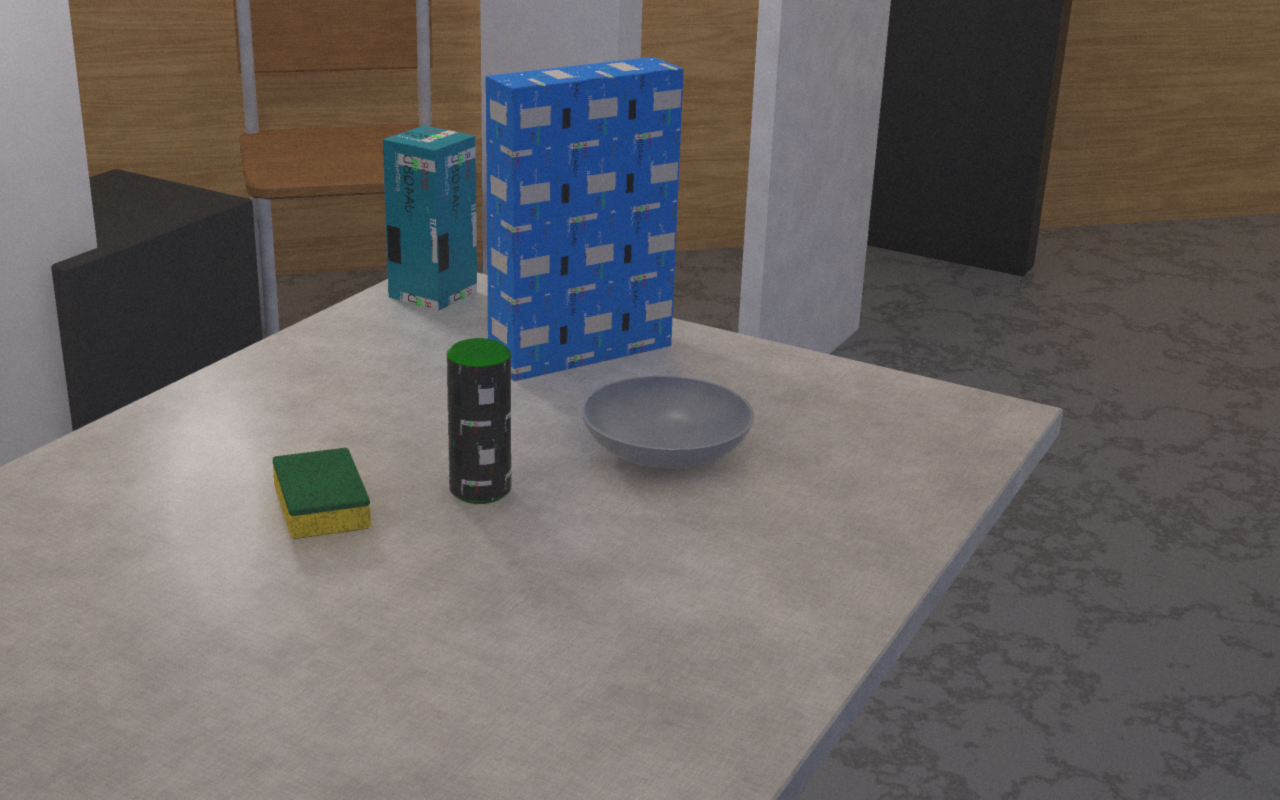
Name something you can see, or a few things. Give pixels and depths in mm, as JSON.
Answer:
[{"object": "box", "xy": [430, 216], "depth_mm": 1700}, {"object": "sponge", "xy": [321, 493], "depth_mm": 1298}]

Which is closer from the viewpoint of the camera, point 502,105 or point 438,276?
point 502,105

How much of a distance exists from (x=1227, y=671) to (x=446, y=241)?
4.974 feet

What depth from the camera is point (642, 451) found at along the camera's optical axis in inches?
53.94

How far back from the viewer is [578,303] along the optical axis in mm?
1585

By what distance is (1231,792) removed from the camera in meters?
2.242

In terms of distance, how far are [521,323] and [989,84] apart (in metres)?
2.738

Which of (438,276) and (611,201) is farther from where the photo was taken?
(438,276)

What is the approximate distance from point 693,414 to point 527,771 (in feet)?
1.751

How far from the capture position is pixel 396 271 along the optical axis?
1.753 m

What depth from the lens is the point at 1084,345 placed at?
146.80 inches

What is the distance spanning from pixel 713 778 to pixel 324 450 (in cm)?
51.0

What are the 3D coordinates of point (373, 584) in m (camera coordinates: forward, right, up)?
(1.226, -0.206, -0.143)

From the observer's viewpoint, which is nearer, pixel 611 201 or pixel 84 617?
pixel 84 617

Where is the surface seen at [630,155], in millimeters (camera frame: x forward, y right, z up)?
(1552, -9, 239)

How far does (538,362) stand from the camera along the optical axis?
1585 mm

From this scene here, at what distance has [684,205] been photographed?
165.03 inches

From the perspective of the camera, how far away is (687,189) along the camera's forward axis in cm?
417.5
